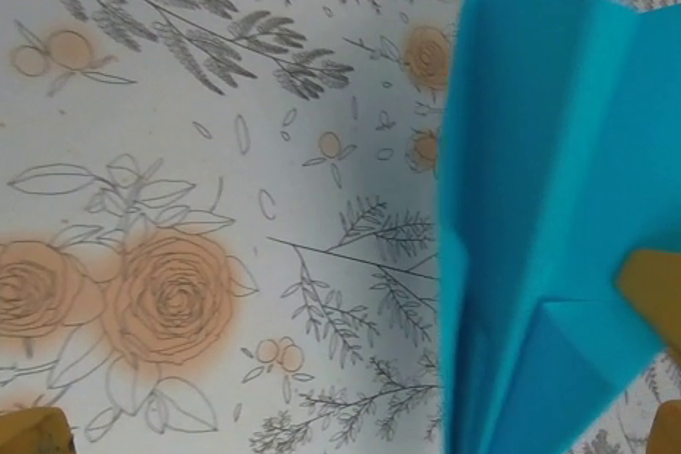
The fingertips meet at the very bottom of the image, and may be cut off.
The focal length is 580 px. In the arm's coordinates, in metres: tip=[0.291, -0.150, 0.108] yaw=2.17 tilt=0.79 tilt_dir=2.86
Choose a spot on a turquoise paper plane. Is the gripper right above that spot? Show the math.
Turquoise paper plane: pixel (532, 169)
Spot straight below the gripper: (155, 345)
Offset right in the picture: about 0.091 m
Offset up in the picture: about 0.050 m
Picture right, in the arm's axes = (cos(yaw), sin(yaw)) = (cos(2.17), sin(2.17)) = (-0.564, 0.826)
Picture up, in the arm's axes = (-sin(yaw), cos(yaw)) = (-0.826, -0.564)
Move = offset right * picture right + offset up * picture up = 0.091 * (-0.564, 0.826) + 0.050 * (-0.826, -0.564) = (-0.093, 0.047) m
Target = tip + move = (0.291, -0.150) + (-0.093, 0.047) = (0.198, -0.103) m
Distance to move = sqrt((-0.093)^2 + 0.047^2) = 0.104 m
Lined up (within 0.02 m)? 0.104 >= 0.02, so no
